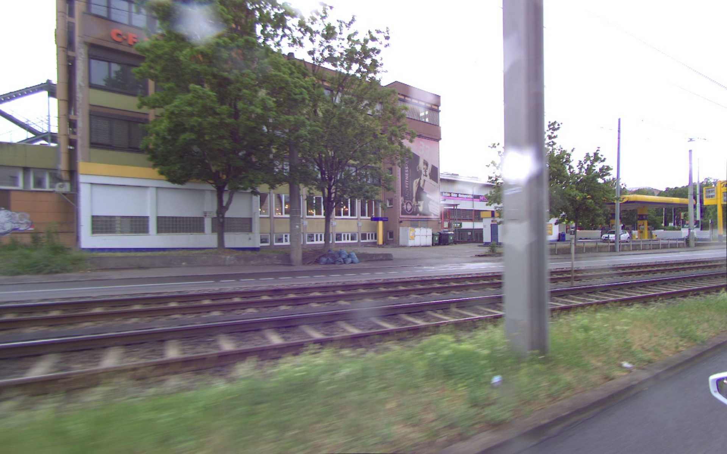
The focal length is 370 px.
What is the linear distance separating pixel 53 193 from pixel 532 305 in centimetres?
2784

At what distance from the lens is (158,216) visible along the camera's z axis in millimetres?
22276

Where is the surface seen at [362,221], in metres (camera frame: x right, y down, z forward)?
(-0.35, -0.85, 37.85)

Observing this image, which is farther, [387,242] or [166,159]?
[387,242]

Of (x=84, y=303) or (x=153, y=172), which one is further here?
(x=153, y=172)

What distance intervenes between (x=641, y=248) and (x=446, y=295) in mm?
34264

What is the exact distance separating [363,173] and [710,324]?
16812 mm

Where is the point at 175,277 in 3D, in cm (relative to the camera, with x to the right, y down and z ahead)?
(-726, 173, 1421)

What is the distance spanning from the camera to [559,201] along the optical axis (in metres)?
30.6

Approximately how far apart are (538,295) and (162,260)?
17298 millimetres

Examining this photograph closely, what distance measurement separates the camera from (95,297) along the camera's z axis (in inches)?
323

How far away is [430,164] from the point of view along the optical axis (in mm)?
41482

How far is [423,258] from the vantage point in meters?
23.4

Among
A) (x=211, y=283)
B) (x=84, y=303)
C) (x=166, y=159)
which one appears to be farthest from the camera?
(x=166, y=159)

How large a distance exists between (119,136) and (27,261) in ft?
29.0

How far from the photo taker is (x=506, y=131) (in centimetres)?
409

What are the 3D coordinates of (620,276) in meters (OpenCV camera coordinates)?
(8.55, 1.53, 12.56)

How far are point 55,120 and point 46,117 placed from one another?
19.4 ft

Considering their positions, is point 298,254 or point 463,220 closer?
point 298,254

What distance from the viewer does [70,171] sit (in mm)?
23157

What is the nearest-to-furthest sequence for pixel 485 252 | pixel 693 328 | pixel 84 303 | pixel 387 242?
1. pixel 693 328
2. pixel 84 303
3. pixel 485 252
4. pixel 387 242

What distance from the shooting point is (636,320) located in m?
5.28

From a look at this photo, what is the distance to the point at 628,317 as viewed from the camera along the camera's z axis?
541cm
